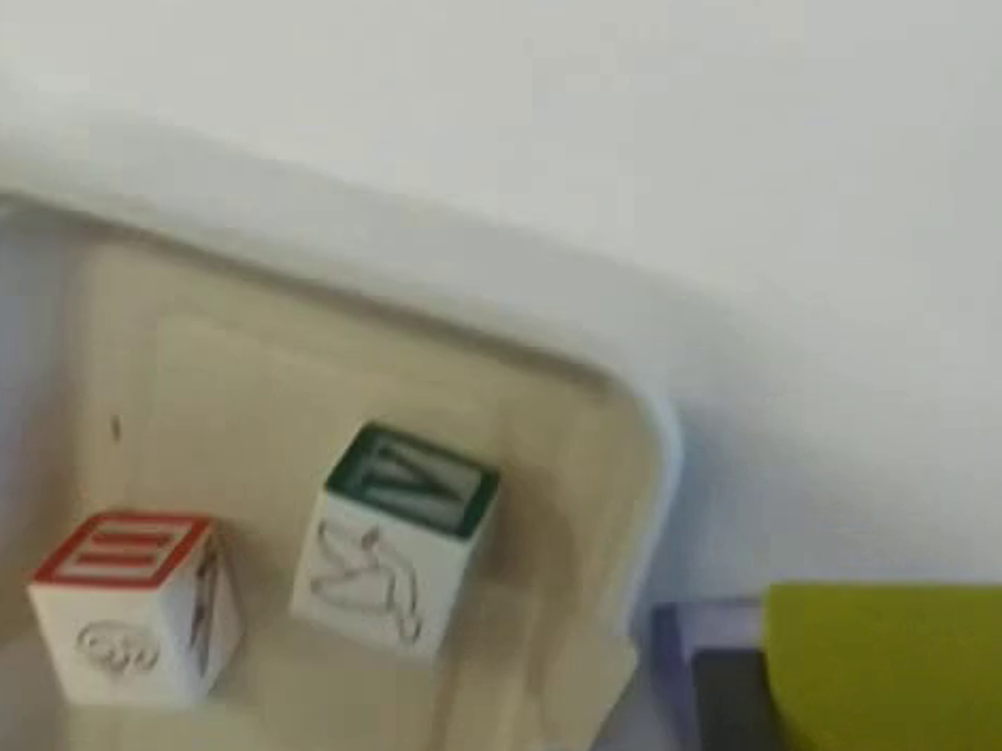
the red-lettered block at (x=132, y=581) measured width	4.1 cm.
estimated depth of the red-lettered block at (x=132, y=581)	31.5 cm.
